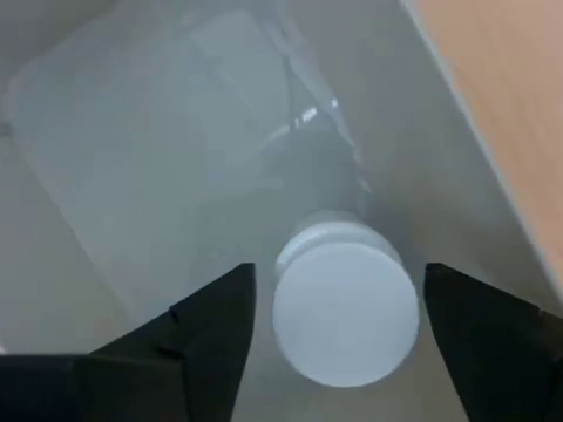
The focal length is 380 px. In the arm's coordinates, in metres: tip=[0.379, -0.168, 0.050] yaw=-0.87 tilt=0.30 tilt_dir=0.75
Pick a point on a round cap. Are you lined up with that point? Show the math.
Round cap: pixel (345, 317)
Where the gripper would land: (337, 277)
Error right in the image ~ 0.000 m
Error up in the image ~ -0.004 m
Image right, in the arm's axes = (cos(yaw), sin(yaw)) = (cos(-0.87), sin(-0.87)) = (0.645, -0.764)
Image up, in the arm's axes = (-sin(yaw), cos(yaw)) = (0.764, 0.645)
Move = error right * image right + error up * image up = 0.000 * (0.645, -0.764) + (-0.004) * (0.764, 0.645) = (-0.003, -0.003) m
Target = tip + move = (0.379, -0.168) + (-0.003, -0.003) = (0.376, -0.171) m
Distance to move = sqrt((-0.003)**2 + (-0.003)**2) = 0.004 m
Lined up (within 0.02 m)? 0.004 < 0.02, so yes
